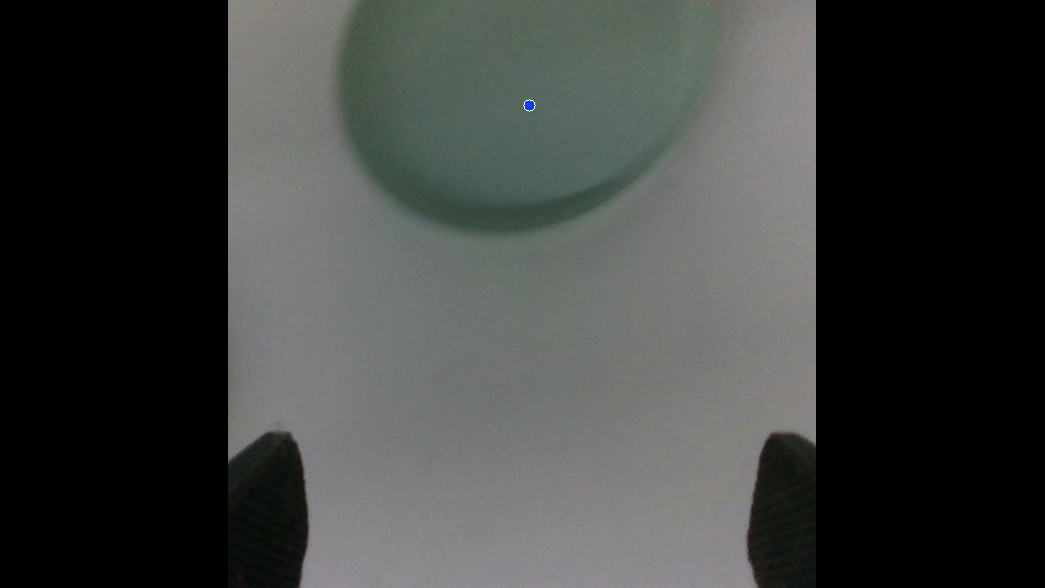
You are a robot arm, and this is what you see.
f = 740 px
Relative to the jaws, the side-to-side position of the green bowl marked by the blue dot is 14 mm to the right.
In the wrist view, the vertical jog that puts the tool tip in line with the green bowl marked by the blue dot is 35 mm up.
